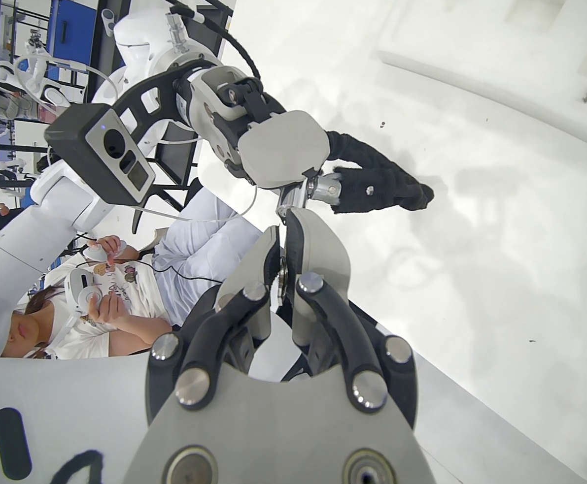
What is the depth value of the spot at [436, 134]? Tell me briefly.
In camera coordinates, the spot at [436, 134] has a depth of 0.318m.

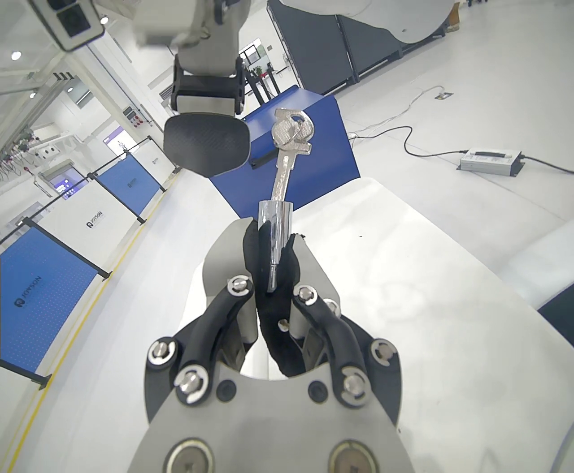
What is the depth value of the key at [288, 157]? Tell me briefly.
In camera coordinates, the key at [288, 157] has a depth of 0.124m.

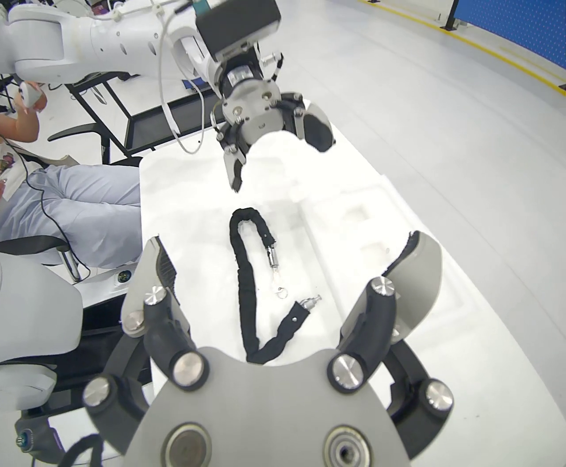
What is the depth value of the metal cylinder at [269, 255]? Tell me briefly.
In camera coordinates, the metal cylinder at [269, 255] has a depth of 0.450m.

